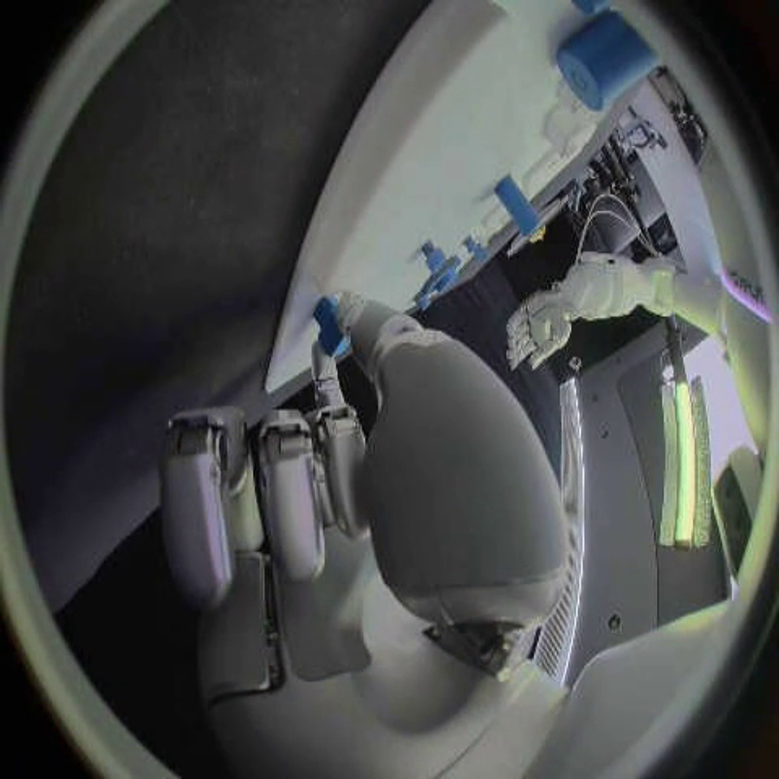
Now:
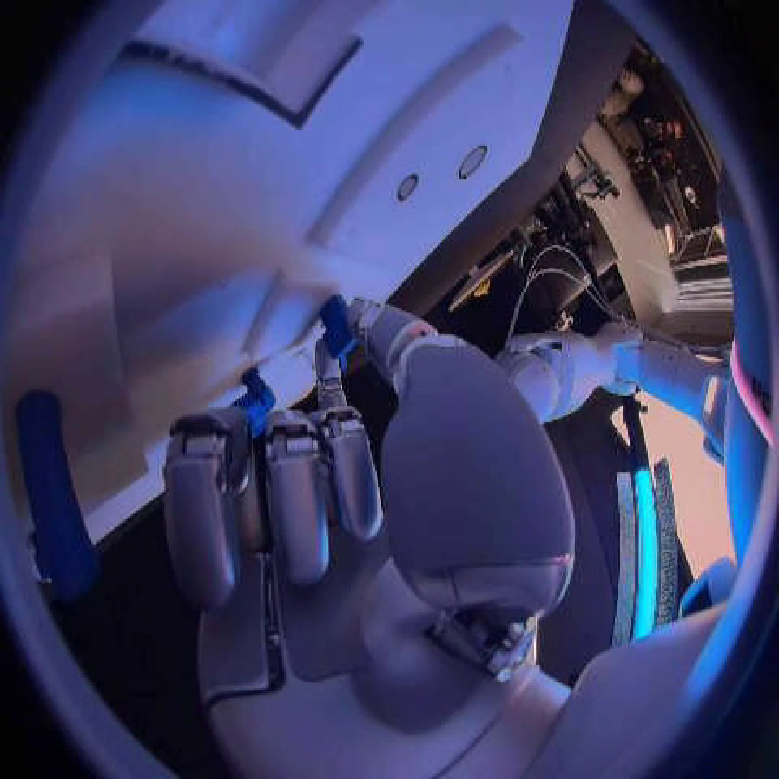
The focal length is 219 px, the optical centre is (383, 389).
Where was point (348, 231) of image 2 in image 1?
[532, 177]
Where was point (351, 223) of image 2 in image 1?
[535, 174]
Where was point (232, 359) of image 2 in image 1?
[476, 222]
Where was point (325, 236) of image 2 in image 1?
[528, 177]
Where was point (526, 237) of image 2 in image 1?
[580, 184]
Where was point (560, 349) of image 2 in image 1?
[614, 266]
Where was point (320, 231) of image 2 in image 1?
[527, 175]
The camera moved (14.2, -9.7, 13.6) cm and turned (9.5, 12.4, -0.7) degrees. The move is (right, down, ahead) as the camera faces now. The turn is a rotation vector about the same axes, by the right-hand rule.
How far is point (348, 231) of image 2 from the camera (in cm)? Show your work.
In image 1: (532, 177)
Lens distortion: too large to triangulate
Depth by eye ≈ 9.0 cm
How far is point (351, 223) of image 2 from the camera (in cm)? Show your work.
In image 1: (535, 174)
Lens distortion: too large to triangulate
Depth by eye ≈ 8.6 cm
